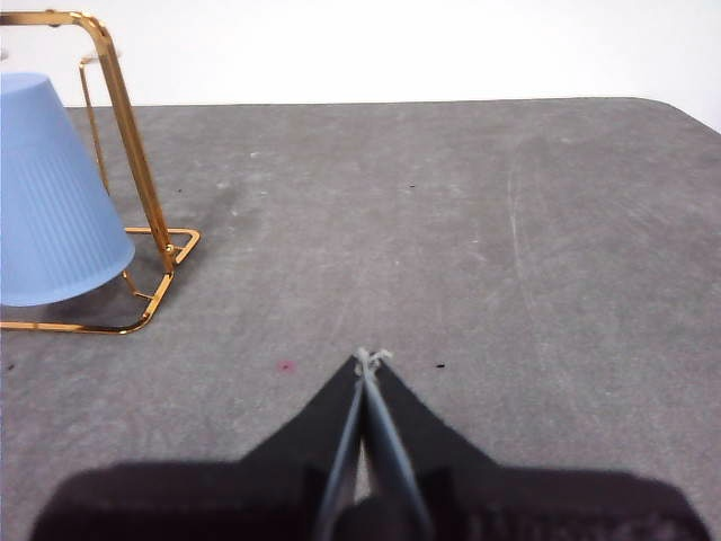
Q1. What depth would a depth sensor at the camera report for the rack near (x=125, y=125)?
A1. 0.309 m

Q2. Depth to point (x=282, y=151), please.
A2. 0.574 m

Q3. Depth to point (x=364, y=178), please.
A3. 0.510 m

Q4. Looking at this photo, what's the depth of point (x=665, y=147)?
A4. 0.567 m

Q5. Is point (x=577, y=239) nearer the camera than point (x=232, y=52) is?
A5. Yes

